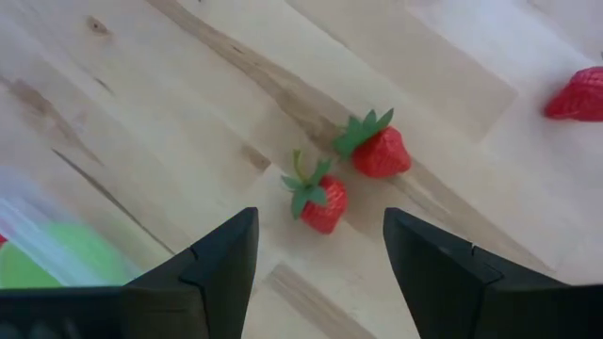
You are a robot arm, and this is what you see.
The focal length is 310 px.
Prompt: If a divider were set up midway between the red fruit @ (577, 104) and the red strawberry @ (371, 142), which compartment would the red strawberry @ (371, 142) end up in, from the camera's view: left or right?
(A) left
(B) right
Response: A

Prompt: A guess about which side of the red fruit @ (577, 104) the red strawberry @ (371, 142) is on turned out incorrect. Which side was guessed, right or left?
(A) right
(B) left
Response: A

